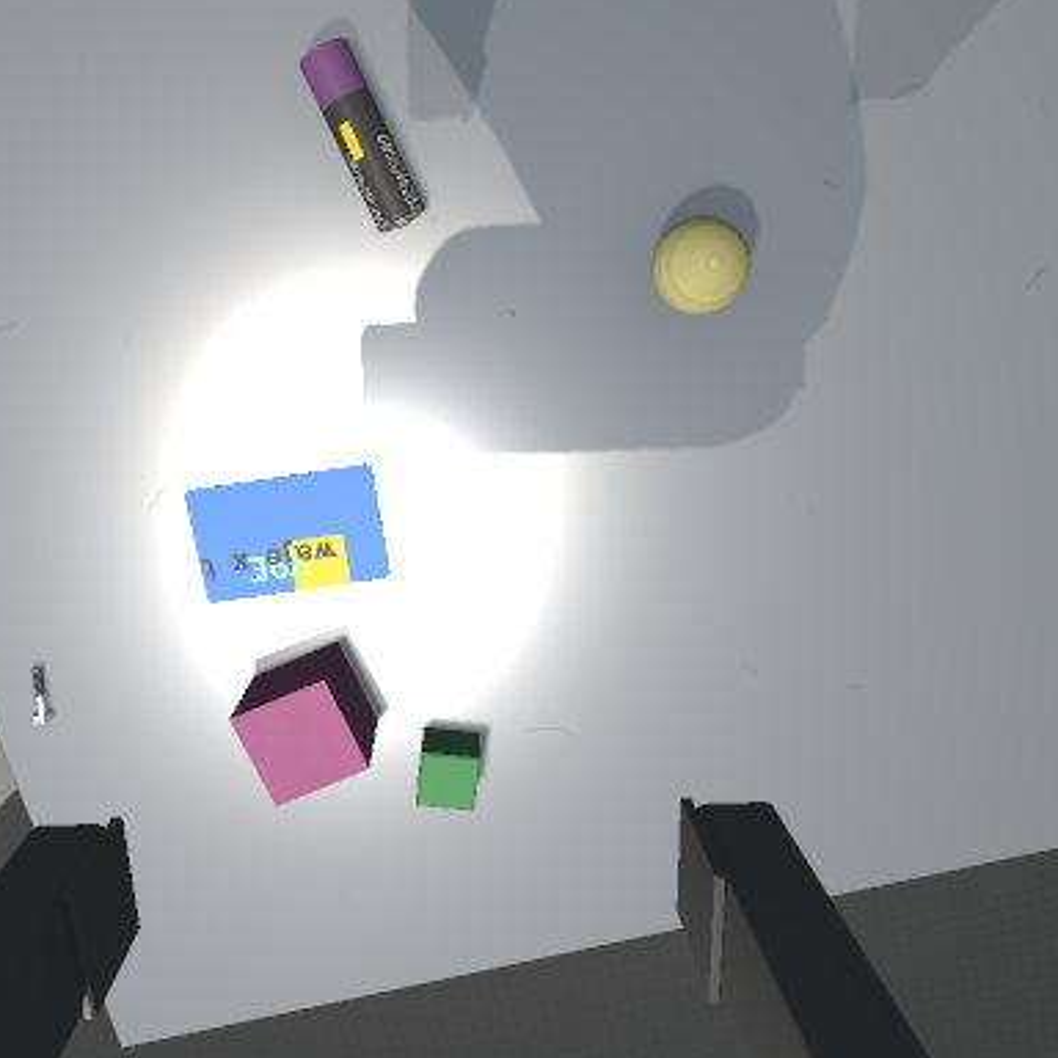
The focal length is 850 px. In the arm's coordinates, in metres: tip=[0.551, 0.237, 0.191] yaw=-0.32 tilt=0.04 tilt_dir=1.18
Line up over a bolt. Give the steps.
Bolt: pixel (42, 709)
Where the gripper would land: (435, 498)
Error right in the image ~ -0.187 m
Error up in the image ~ -0.093 m
Image right, in the arm's axes = (cos(yaw), sin(yaw)) = (cos(-0.32), sin(-0.32)) = (0.949, -0.315)
Image up, in the arm's axes = (-sin(yaw), cos(yaw)) = (0.315, 0.949)
Move = error right * image right + error up * image up = -0.187 * (0.949, -0.315) + (-0.093) * (0.315, 0.949) = (-0.207, -0.029) m
New position = tip + move = (0.551, 0.237) + (-0.207, -0.029) = (0.344, 0.208) m
Length of the move = sqrt((-0.207)**2 + (-0.029)**2) = 0.209 m
Lined up before the move (within 0.02 m)? 0.209 >= 0.02, so no
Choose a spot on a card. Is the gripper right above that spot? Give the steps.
Card: pixel (287, 533)
Where the gripper would land: (435, 498)
Error right in the image ~ -0.067 m
Error up in the image ~ -0.013 m
Image right, in the arm's axes = (cos(yaw), sin(yaw)) = (cos(-0.32), sin(-0.32)) = (0.949, -0.315)
Image up, in the arm's axes = (-sin(yaw), cos(yaw)) = (0.315, 0.949)
Move = error right * image right + error up * image up = -0.067 * (0.949, -0.315) + (-0.013) * (0.315, 0.949) = (-0.068, 0.009) m
New position = tip + move = (0.551, 0.237) + (-0.068, 0.009) = (0.483, 0.246) m
Length of the move = sqrt((-0.068)**2 + 0.009**2) = 0.069 m
Lined up (within 0.02 m)? 0.069 >= 0.02, so no
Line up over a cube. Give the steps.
Cube: pixel (307, 723)
Where the gripper would land: (435, 498)
Error right in the image ~ -0.056 m
Error up in the image ~ -0.085 m
Image right, in the arm's axes = (cos(yaw), sin(yaw)) = (cos(-0.32), sin(-0.32)) = (0.949, -0.315)
Image up, in the arm's axes = (-sin(yaw), cos(yaw)) = (0.315, 0.949)
Move = error right * image right + error up * image up = -0.056 * (0.949, -0.315) + (-0.085) * (0.315, 0.949) = (-0.080, -0.063) m
New position = tip + move = (0.551, 0.237) + (-0.080, -0.063) = (0.471, 0.174) m
Length of the move = sqrt((-0.080)**2 + (-0.063)**2) = 0.102 m
Lined up before the move (within 0.02 m)? 0.102 >= 0.02, so no
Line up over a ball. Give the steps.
Ball: pixel (701, 265)
Where the gripper would land: (435, 498)
Error right in the image ~ 0.105 m
Error up in the image ~ 0.095 m
Image right, in the arm's axes = (cos(yaw), sin(yaw)) = (cos(-0.32), sin(-0.32)) = (0.949, -0.315)
Image up, in the arm's axes = (-sin(yaw), cos(yaw)) = (0.315, 0.949)
Move = error right * image right + error up * image up = 0.105 * (0.949, -0.315) + 0.095 * (0.315, 0.949) = (0.130, 0.057) m
New position = tip + move = (0.551, 0.237) + (0.130, 0.057) = (0.681, 0.294) m
Length of the move = sqrt(0.130**2 + 0.057**2) = 0.142 m
Lined up before the move (within 0.02 m)? 0.142 >= 0.02, so no
